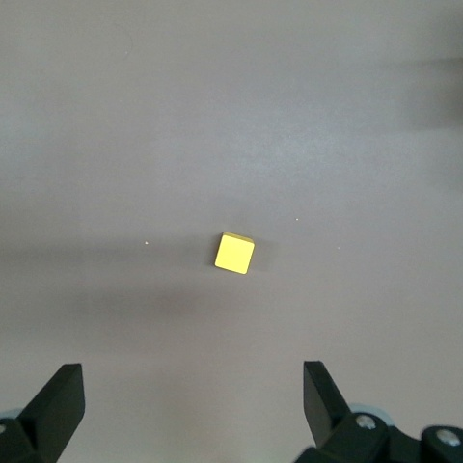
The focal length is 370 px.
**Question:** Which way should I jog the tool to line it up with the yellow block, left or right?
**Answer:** Easy: right.

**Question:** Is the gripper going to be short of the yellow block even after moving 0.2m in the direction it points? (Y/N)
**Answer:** Y.

